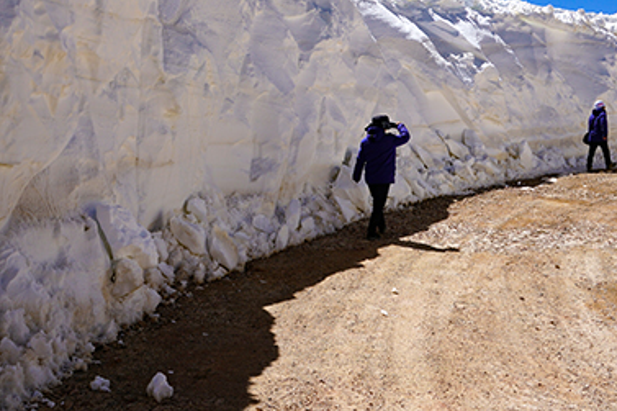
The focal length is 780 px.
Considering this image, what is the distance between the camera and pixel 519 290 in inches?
319

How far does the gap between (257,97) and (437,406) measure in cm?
622

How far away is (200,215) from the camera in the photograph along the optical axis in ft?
29.3

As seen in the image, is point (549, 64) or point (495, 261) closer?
point (495, 261)

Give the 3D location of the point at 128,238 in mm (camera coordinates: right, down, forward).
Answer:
(-1640, 285, 7058)

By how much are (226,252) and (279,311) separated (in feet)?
4.87

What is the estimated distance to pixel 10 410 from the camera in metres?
5.11

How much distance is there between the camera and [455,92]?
16237 millimetres

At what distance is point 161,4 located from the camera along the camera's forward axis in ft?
30.1

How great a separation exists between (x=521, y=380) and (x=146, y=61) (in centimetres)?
504

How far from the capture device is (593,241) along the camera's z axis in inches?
397

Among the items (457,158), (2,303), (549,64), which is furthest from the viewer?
(549,64)

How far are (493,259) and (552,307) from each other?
1.76 meters

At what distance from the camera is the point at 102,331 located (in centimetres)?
648

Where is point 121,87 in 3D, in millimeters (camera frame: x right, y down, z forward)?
(-1922, -1219, 7838)

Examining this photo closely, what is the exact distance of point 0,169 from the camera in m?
5.94

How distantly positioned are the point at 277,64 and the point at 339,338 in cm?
553

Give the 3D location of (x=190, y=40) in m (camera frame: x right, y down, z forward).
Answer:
(-1.46, -2.06, 9.43)

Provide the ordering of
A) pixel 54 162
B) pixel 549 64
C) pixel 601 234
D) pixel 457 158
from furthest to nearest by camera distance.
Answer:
1. pixel 549 64
2. pixel 457 158
3. pixel 601 234
4. pixel 54 162

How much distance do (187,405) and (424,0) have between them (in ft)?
49.1

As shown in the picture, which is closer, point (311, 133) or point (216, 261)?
point (216, 261)

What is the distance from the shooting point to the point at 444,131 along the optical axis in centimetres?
1582
